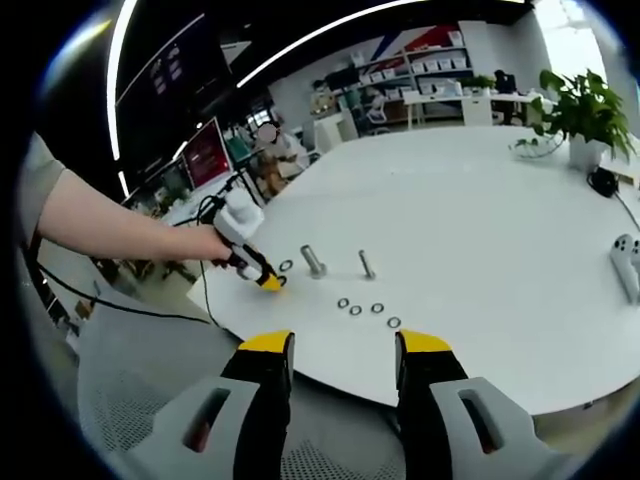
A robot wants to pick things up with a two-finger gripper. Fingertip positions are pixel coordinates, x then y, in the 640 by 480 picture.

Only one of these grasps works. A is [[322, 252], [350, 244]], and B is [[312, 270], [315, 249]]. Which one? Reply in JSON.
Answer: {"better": "B", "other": "misses"}

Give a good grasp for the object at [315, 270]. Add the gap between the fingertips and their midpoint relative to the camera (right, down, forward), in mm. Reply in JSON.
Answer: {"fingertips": [[298, 264], [324, 256]], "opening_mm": 50, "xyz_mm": [-45, 36, 380]}

